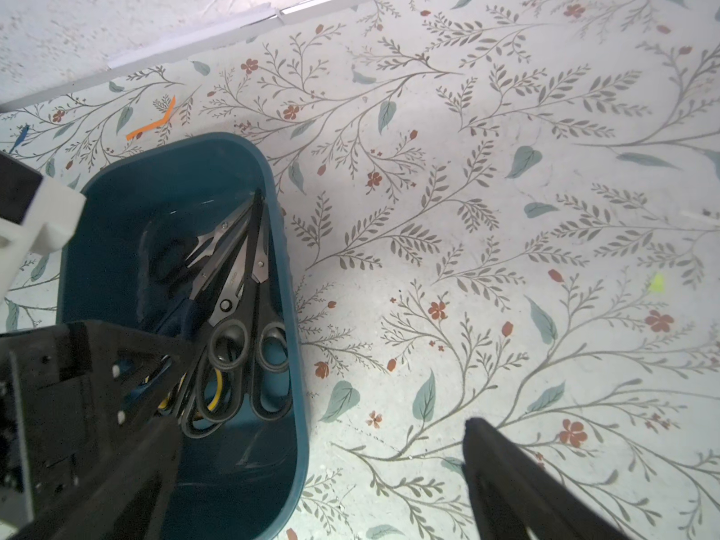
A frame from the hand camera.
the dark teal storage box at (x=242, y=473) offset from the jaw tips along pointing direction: 75 millimetres
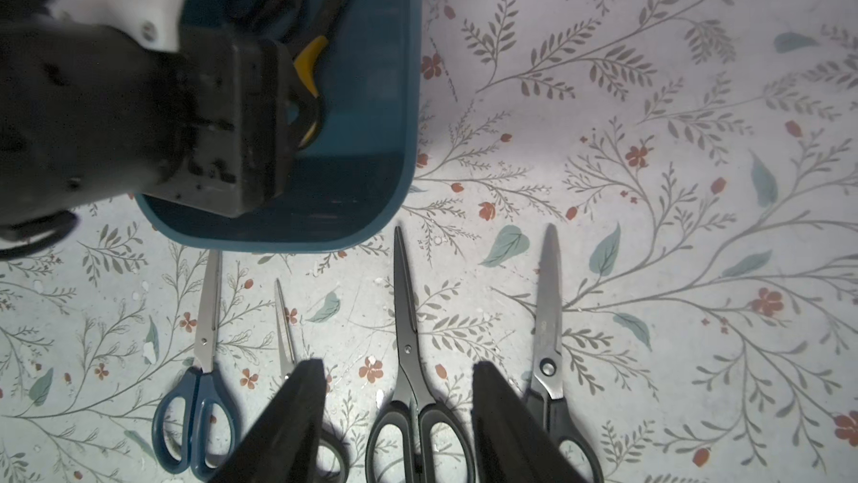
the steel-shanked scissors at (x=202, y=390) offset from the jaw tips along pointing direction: 88 millimetres
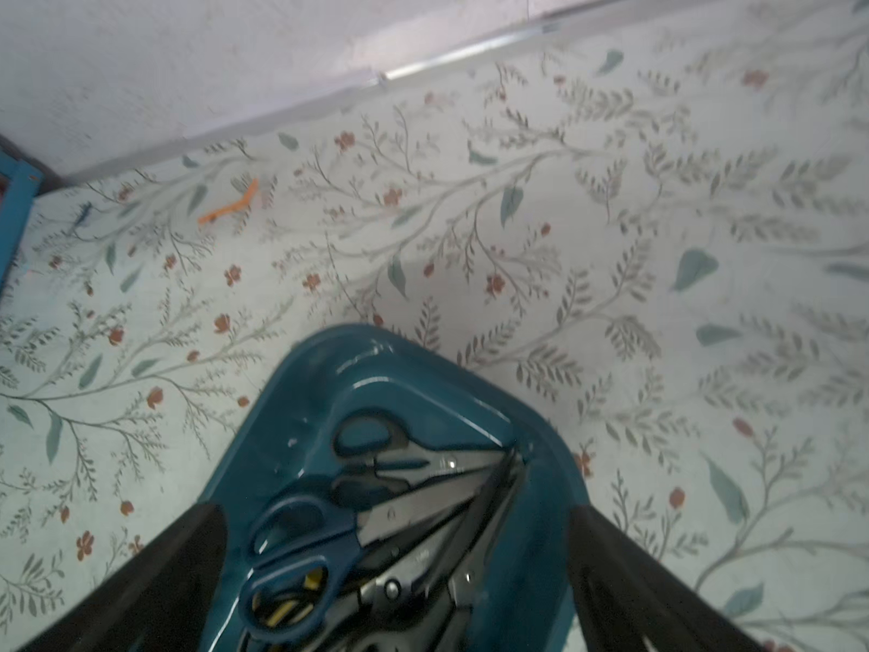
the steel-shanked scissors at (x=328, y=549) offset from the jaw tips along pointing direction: 68 millimetres
